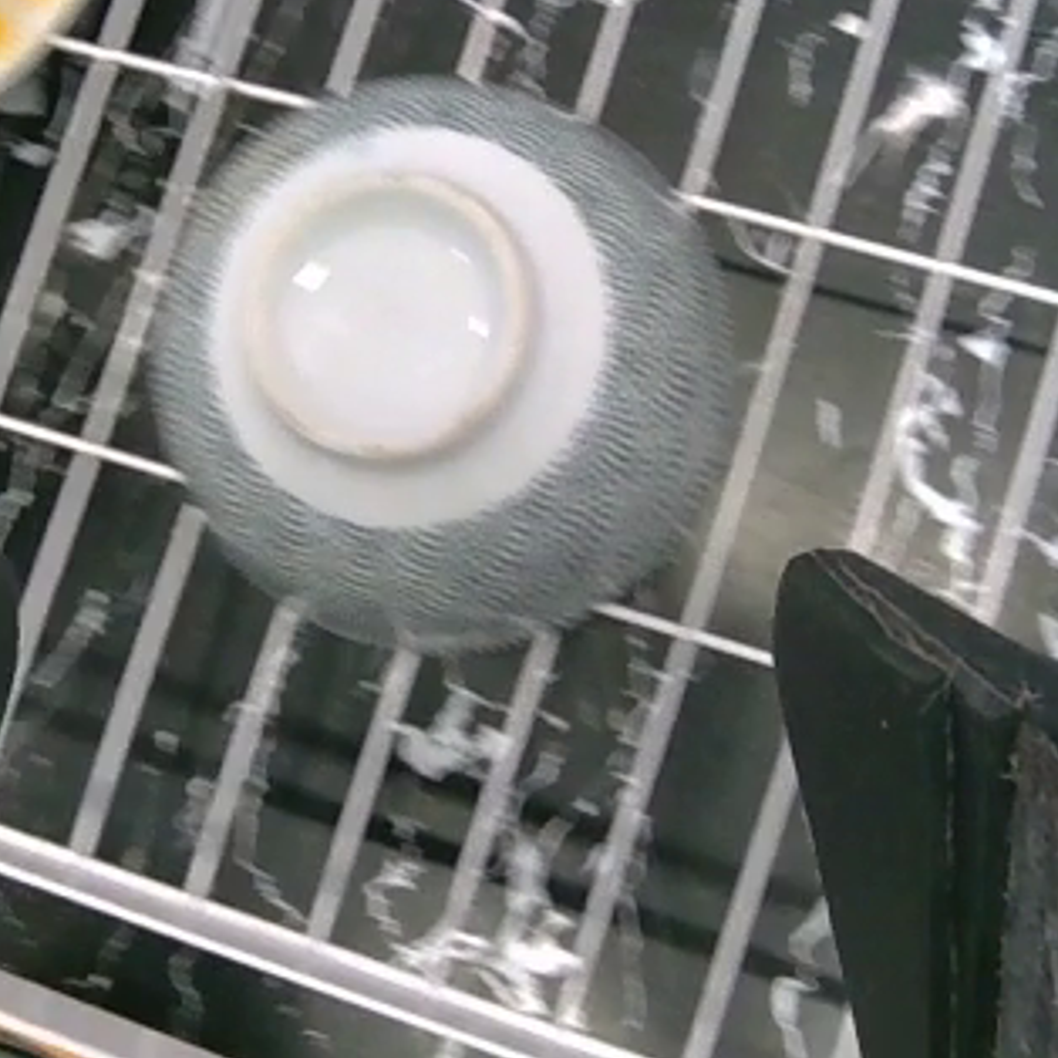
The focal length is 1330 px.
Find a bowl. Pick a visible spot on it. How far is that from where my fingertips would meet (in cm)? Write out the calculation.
Where the fingertips would meet: at (395, 573), depth ≈ 14.9 cm
Bowl: at (446, 341), depth ≈ 21.5 cm
Forward = object depth - fingertip depth = 21.5 - 14.9 = 6.6 cm
Right of the fingertips ≈ 0.5 cm
Down from the fingertips ≈ -3.0 cm
Straight-line distance = √(forward² + right² + down²) = √(6.6² + 0.5² + (-3.0)²) = 7.3 cm
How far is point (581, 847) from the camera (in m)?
0.303
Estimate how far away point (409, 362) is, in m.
0.216
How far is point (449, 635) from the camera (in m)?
0.246
